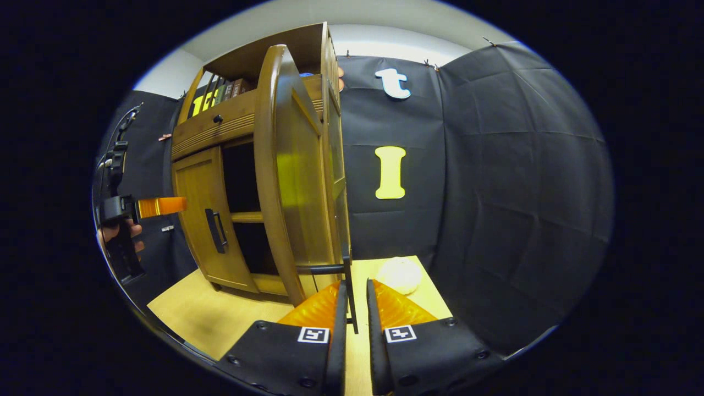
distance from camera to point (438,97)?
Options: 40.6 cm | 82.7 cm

82.7 cm

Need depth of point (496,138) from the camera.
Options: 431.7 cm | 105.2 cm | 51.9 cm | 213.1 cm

51.9 cm

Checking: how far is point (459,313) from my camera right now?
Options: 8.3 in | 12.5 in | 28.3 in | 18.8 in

28.3 in

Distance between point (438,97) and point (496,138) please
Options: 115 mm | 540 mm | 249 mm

540 mm

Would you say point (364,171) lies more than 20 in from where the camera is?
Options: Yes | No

Yes

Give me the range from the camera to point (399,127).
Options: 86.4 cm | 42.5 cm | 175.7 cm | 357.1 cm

86.4 cm

